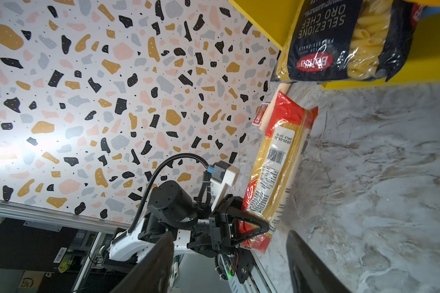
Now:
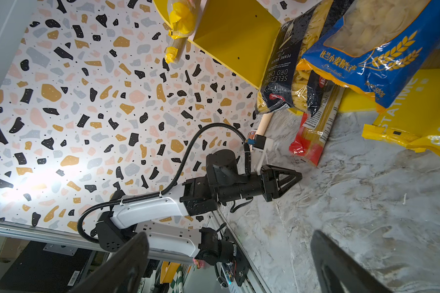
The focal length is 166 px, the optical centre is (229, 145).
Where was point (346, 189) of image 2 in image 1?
[407, 189]
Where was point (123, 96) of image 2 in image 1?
[105, 50]
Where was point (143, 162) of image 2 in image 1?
[133, 134]
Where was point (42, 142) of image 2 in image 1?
[5, 103]
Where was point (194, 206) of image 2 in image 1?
moved
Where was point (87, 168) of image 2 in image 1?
[66, 137]
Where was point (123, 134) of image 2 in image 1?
[107, 99]
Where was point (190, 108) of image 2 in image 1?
[189, 71]
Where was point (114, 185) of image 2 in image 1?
[99, 159]
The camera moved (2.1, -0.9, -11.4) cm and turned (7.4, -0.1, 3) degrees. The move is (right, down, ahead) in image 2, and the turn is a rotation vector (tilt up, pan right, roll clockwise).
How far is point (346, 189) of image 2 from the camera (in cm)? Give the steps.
In image 1: (407, 189)
Lens distortion: small
Corrected for the turn = (407, 189) rotated by (-7.4, 0.1, -3) degrees = (418, 203)
Parallax in x = 418 - 346 = 72 px
Pixels from centre = 418 - 229 = 189 px
Depth = (focal length * move right - pixels from centre * move ahead) / parallax = (166 * 2.1 - 189 * (-11.4)) / 72 = (348.6 - (-2154.6)) / 72 = 2503.2 / 72 = 34.8 cm
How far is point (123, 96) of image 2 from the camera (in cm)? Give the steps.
In image 1: (105, 50)
Lens distortion: small, but non-square pixels can throw off triangulation
Depth by eye: about 71.5 cm
